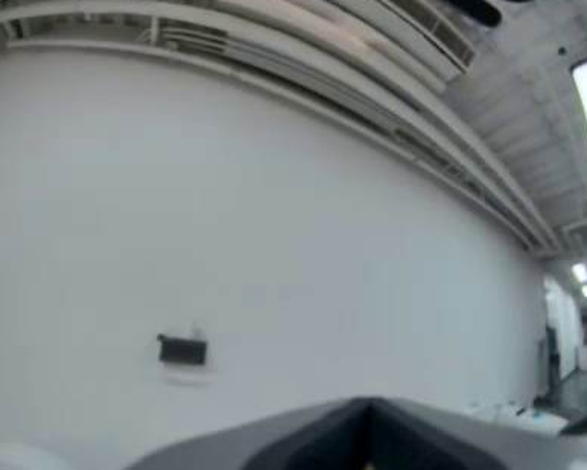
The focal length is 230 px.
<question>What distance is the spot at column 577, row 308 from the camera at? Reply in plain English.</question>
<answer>Around 2.66 m.</answer>
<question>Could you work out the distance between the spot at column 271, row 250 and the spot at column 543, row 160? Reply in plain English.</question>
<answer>Roughly 2.64 m in a straight line.</answer>
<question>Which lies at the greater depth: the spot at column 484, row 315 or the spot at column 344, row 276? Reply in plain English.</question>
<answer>Farther: the spot at column 484, row 315</answer>
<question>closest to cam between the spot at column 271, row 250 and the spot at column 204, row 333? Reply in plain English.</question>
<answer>The spot at column 204, row 333 is closest.</answer>
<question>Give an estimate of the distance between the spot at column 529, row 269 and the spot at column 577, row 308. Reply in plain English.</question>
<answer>About 3.69 m, straight-line.</answer>
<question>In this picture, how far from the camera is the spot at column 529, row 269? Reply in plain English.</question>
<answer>It's about 2.17 m away.</answer>
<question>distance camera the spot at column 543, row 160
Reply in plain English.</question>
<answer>About 1.41 m.</answer>
